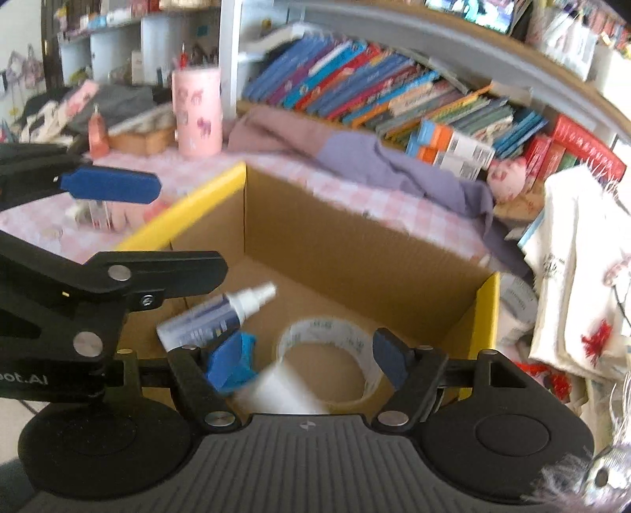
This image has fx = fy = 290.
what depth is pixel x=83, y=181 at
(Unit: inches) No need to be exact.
4 inches

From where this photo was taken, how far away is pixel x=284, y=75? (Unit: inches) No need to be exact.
22 inches

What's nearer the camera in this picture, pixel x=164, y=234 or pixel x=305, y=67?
pixel x=164, y=234

